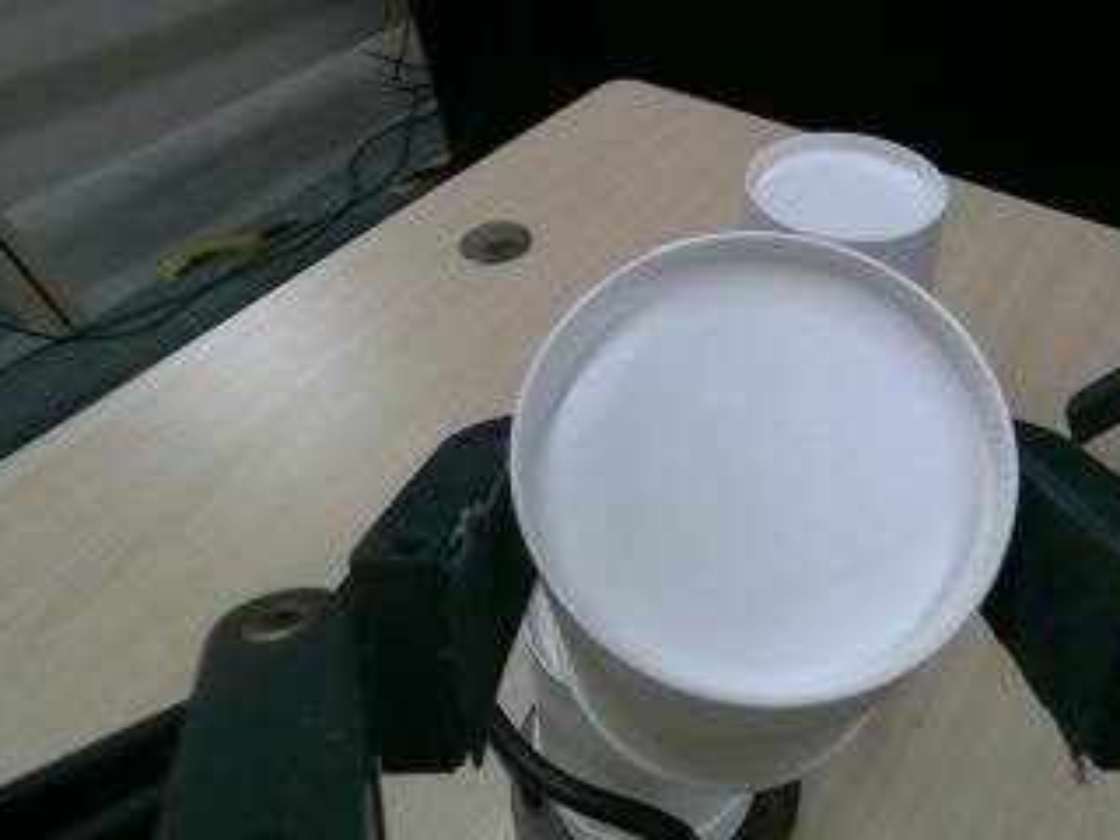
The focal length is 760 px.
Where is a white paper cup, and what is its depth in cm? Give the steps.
Position in the image: (841, 187)
Opposite edges: (754, 160), (942, 227)
Apparent size = sqrt((942 - 754)**2 + (227 - 160)**2) = 200 px
Real size ~ 5.5 cm
Distance from the camera = focal length * real size / apparent size = 760 * 5.5 / 200 = 20.9 cm
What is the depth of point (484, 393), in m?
0.422
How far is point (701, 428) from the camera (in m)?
0.082
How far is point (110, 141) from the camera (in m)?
1.341
